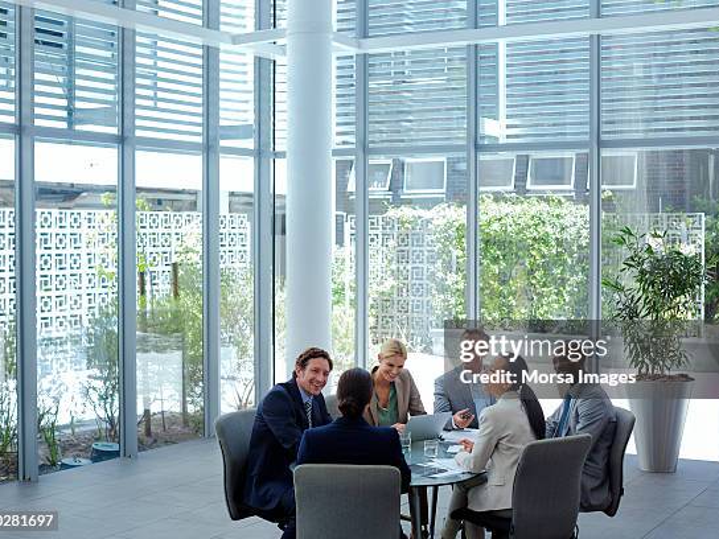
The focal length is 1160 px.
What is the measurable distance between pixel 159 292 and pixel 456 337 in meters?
2.68

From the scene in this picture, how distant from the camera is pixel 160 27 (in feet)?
29.8

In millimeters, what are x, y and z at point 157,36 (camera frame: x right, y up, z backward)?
(-1710, 1980, -9831)

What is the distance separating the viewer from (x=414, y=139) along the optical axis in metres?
10.6

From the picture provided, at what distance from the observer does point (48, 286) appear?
29.4 feet

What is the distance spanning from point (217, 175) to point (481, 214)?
2.41 meters

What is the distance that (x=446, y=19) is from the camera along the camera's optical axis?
10.4 meters

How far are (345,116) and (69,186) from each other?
9.46 feet

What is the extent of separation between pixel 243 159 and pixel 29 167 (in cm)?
261

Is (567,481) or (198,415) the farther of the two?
(198,415)

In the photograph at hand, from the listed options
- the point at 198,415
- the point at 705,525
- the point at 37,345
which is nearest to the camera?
the point at 705,525

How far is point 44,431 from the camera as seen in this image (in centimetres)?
896

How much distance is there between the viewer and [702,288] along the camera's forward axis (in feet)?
31.1

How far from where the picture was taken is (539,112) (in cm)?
1002

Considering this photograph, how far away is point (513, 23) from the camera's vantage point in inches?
398

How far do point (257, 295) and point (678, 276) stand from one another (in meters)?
3.97

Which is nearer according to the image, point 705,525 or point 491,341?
point 705,525

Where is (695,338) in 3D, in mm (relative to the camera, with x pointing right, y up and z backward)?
(2780, -573, -9527)

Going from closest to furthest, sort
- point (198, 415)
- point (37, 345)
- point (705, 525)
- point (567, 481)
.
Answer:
1. point (567, 481)
2. point (705, 525)
3. point (37, 345)
4. point (198, 415)

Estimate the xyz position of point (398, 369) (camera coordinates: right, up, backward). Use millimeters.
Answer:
(233, -597, -6920)

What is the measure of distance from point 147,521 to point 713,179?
527cm

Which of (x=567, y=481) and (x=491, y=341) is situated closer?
(x=567, y=481)

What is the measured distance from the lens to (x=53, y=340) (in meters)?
9.02
